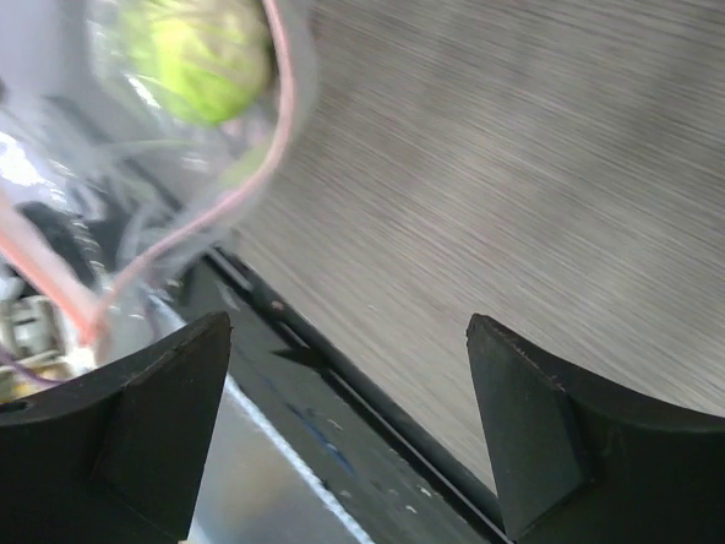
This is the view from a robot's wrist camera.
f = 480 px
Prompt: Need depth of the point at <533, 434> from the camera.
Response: About 97 mm

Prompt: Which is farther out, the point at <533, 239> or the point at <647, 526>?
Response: The point at <533, 239>

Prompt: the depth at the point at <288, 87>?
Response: About 320 mm

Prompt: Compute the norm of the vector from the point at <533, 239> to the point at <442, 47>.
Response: About 112 mm

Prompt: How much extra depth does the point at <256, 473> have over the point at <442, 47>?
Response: About 289 mm

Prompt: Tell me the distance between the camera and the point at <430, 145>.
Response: About 274 mm

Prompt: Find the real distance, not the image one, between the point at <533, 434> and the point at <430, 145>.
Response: About 206 mm

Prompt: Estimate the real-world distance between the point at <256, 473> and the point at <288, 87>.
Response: About 421 mm

